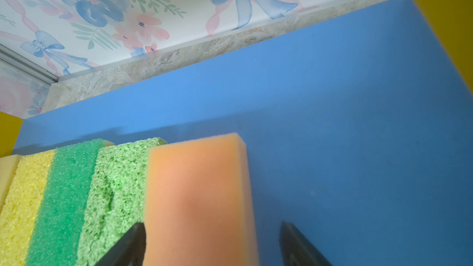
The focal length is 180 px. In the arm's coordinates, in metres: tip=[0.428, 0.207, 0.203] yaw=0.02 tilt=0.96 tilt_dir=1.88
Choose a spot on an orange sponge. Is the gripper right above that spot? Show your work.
Orange sponge: pixel (196, 185)
Going straight down, the gripper lands at: (217, 231)
Offset right in the image ≈ -0.014 m
Offset up in the image ≈ 0.024 m
Image right, in the arm's axes = (cos(yaw), sin(yaw)) = (cos(0.02), sin(0.02)) = (1.000, 0.020)
Image up, in the arm's axes = (-sin(yaw), cos(yaw)) = (-0.020, 1.000)
Move = offset right × image right + offset up × image up = -0.014 × (1.000, 0.020) + 0.024 × (-0.020, 1.000) = (-0.014, 0.024) m
Target = tip + move = (0.428, 0.207) + (-0.014, 0.024) = (0.414, 0.231) m
Length of the move = √((-0.014)² + 0.024²) = 0.028 m
Lined up (within 0.02 m)? 0.028 ≥ 0.02, so no
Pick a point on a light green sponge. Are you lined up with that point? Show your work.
Light green sponge: pixel (116, 191)
Going straight down, the gripper lands at: (217, 231)
Offset right in the image ≈ -0.092 m
Offset up in the image ≈ 0.027 m
Image right, in the arm's axes = (cos(yaw), sin(yaw)) = (cos(0.02), sin(0.02)) = (1.000, 0.020)
Image up, in the arm's axes = (-sin(yaw), cos(yaw)) = (-0.020, 1.000)
Move = offset right × image right + offset up × image up = -0.092 × (1.000, 0.020) + 0.027 × (-0.020, 1.000) = (-0.093, 0.025) m
Target = tip + move = (0.428, 0.207) + (-0.093, 0.025) = (0.335, 0.232) m
Length of the move = √((-0.093)² + 0.025²) = 0.096 m
Lined up (within 0.02 m)? 0.096 ≥ 0.02, so no
